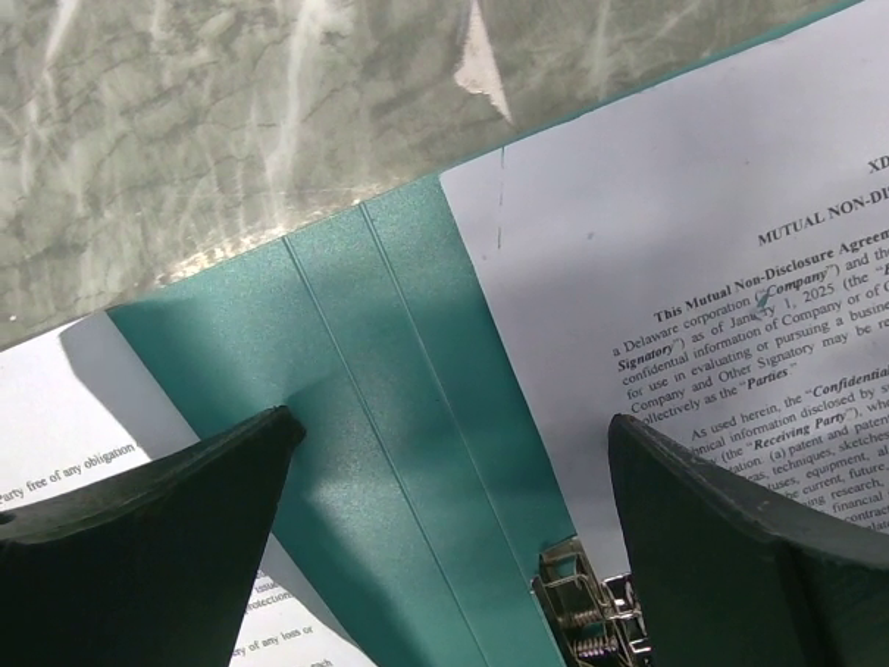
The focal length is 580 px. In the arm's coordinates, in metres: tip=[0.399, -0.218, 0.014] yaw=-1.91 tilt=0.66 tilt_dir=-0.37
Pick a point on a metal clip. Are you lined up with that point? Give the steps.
Metal clip: at (592, 616)
Going straight down, the gripper lands at: (445, 421)
Gap right in the image ~ 0.042 m
Gap up in the image ~ -0.058 m
Image right, in the arm's axes = (cos(yaw), sin(yaw)) = (cos(-1.91), sin(-1.91)) = (-0.333, -0.943)
Image up, in the arm's axes = (-sin(yaw), cos(yaw)) = (0.943, -0.333)
Move = gap right * image right + gap up * image up = 0.042 * (-0.333, -0.943) + (-0.058) * (0.943, -0.333) = (-0.069, -0.020) m
Goal = tip + move = (0.399, -0.218) + (-0.069, -0.020) = (0.330, -0.238) m
Distance to move = sqrt((-0.069)**2 + (-0.020)**2) = 0.072 m
Lined up (within 0.02 m)? 0.072 >= 0.02, so no
